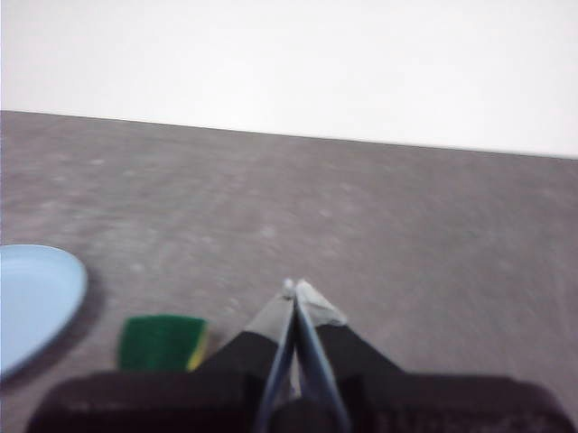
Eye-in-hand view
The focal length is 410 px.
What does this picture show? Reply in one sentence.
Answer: A gripper points out over a mottled grey-brown surface, with a green and yellow block and part of a light blue round dish on the left.
Which is closer to the camera if you compare pixel (113,55) and pixel (401,182)?
Answer: pixel (401,182)
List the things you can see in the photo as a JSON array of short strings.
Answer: ["light blue round dish", "green and yellow block", "gripper", "grey-brown surface", "white background"]
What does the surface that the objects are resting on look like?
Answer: Mottled grey-brown
Pixel (4,344) is how far from the camera in cm?
Answer: 35.7 centimeters
what is distance of the point at (163,341) to the camera
Give it in cm.
Answer: 32.2 centimeters
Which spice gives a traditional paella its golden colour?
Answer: Saffron
